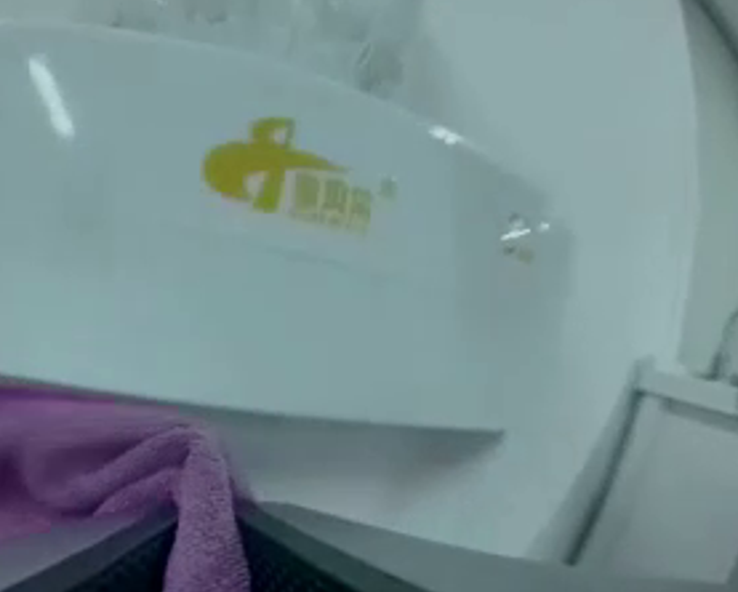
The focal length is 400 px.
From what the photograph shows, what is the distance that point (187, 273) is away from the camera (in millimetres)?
101

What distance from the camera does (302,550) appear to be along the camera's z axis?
0.257 ft

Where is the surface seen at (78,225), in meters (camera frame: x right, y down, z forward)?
(-0.073, -0.019, 0.083)

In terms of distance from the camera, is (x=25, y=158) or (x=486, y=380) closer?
(x=25, y=158)

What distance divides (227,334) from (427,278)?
7.3cm

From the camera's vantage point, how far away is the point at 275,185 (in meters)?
0.115

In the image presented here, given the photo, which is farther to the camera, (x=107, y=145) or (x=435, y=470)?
(x=435, y=470)

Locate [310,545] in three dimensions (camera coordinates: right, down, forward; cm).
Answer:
(-0.9, 5.5, 8.2)

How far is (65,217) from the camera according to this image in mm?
81

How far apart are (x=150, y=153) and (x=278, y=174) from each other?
0.038 m

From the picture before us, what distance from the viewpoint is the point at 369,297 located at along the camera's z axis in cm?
13.4

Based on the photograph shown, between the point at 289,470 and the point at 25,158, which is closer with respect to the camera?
the point at 25,158

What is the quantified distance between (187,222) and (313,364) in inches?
2.25

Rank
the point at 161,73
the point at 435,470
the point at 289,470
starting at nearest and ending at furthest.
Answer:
the point at 161,73 < the point at 289,470 < the point at 435,470

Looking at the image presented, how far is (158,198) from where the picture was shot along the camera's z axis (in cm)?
9.5

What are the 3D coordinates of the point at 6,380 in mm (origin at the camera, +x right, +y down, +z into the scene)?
(-93, 23, 75)

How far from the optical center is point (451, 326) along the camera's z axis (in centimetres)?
15.6

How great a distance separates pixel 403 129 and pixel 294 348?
0.084m

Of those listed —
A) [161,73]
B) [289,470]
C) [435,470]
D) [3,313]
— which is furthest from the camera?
[435,470]

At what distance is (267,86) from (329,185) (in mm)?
36

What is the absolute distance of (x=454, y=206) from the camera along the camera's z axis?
15.5 cm

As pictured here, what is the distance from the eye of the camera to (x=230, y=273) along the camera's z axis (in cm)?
10.8

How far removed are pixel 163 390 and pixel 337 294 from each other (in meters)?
0.060
